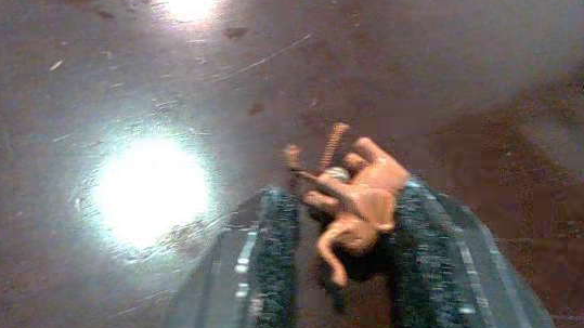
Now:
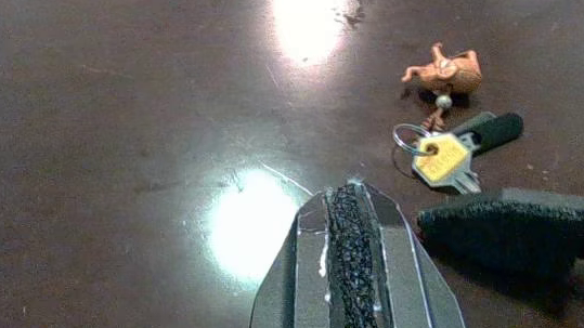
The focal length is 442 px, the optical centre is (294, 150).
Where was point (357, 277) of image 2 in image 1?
on the gripper
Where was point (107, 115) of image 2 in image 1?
out of view
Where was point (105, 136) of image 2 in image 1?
out of view
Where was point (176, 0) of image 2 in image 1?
out of view
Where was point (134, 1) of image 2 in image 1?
out of view
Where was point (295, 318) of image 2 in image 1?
on the gripper
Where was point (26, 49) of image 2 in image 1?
out of view
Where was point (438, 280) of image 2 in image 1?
on the gripper
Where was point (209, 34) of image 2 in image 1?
out of view
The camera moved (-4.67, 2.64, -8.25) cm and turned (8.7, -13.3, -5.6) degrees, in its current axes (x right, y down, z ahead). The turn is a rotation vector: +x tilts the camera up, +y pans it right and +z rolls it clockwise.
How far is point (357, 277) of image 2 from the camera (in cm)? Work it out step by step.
Match in image 1: it moves with the camera, so can't triangulate
Estimated depth ≈ 7.5 cm
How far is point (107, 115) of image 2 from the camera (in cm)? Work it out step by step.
Match in image 1: out of view, so can't triangulate
Estimated depth ≈ 19.0 cm
